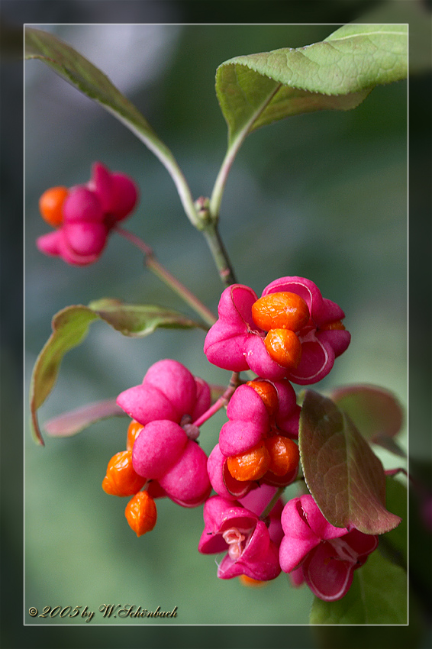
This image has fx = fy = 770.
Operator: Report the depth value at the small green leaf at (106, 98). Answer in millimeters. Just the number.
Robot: 104
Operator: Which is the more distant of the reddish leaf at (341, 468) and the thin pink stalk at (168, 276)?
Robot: thin pink stalk
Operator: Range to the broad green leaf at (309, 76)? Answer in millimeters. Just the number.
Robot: 89
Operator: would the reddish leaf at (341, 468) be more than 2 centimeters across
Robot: No
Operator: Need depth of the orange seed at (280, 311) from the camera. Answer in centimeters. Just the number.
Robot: 8.3
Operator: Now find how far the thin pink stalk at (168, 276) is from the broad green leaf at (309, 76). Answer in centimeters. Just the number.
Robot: 3.8
